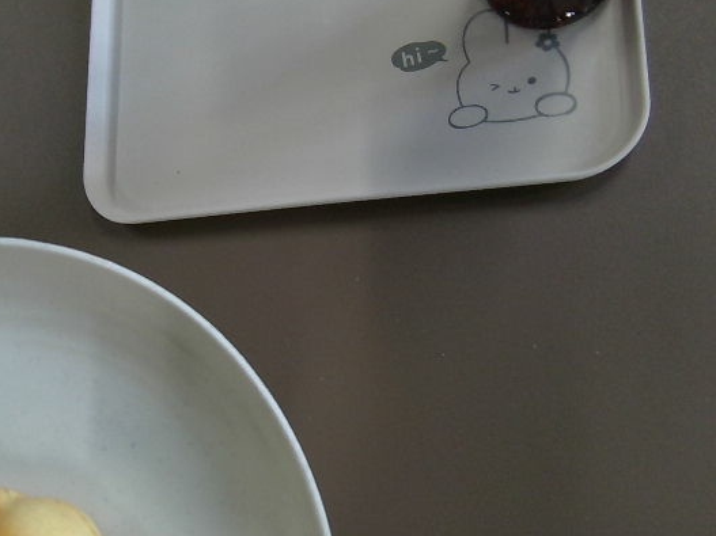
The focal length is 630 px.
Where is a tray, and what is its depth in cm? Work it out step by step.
Pixel: (249, 90)
Endpoints: (87, 97), (648, 97)
Size in pixels = 648 − 87 = 561 px
Real size ≈ 30.7 cm
Distance from the camera = focal length × real size / size in pixels = 630 × 30.7 / 561 = 34.5 cm
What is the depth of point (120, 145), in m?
0.39
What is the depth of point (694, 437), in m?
0.27
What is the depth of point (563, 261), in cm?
29.6
